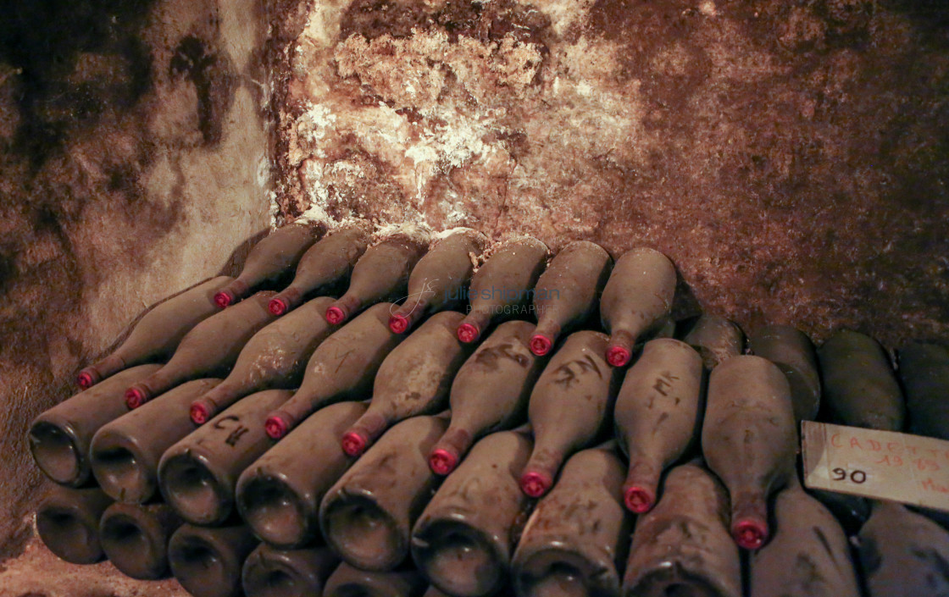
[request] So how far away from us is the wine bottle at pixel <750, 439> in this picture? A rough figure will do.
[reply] The depth is 26 in.
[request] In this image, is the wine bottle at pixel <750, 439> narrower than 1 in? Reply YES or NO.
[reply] NO
